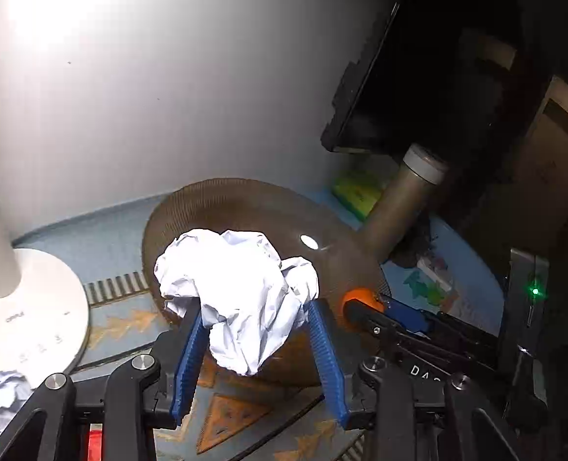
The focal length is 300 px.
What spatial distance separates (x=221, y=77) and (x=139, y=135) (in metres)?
0.111

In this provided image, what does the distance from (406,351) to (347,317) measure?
0.258 feet

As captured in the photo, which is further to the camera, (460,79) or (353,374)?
(460,79)

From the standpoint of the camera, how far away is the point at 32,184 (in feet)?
0.729

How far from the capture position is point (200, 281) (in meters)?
0.107

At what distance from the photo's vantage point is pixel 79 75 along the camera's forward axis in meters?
0.195

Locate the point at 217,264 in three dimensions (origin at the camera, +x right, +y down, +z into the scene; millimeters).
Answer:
(-26, 13, 113)

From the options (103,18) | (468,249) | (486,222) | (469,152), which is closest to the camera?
(103,18)

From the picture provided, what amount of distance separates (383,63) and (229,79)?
175 millimetres

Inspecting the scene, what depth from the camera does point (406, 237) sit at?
55.6 cm

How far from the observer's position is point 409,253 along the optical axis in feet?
1.783

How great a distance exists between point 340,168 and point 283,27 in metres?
0.345

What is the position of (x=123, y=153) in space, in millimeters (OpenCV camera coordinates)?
(-171, -84, 284)

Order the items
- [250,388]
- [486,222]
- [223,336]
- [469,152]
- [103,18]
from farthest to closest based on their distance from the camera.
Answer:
[486,222] > [469,152] > [250,388] > [103,18] > [223,336]

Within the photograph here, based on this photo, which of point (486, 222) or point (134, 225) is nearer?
point (134, 225)

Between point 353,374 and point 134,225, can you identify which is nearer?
point 353,374

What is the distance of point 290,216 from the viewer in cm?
39.4

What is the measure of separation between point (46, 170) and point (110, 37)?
0.146 metres

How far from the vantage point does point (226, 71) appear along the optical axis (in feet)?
0.976

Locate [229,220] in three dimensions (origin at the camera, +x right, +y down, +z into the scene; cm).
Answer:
(-6.7, -1.3, 36.8)

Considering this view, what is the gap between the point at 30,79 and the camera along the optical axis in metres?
0.161

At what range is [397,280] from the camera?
0.483 metres

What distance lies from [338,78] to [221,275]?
0.414 metres
